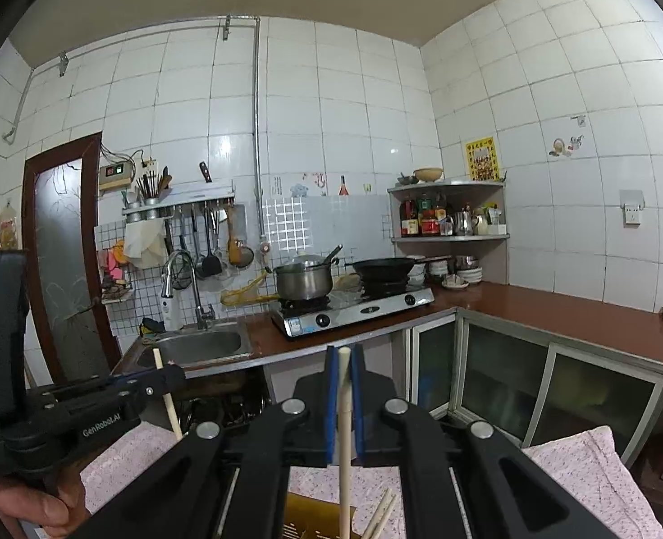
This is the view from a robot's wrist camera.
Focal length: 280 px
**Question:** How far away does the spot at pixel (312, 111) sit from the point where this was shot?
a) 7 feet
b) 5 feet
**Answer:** b

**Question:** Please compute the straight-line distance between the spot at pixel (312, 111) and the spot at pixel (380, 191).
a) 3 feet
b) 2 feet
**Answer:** b

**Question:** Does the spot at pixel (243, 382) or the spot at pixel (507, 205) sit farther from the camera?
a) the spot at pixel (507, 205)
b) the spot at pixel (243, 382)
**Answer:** a

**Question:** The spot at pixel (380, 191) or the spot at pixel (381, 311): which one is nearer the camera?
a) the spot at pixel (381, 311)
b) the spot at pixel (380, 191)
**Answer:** a

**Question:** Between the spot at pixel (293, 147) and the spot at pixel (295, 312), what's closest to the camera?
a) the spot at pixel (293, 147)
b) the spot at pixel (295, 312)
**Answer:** b

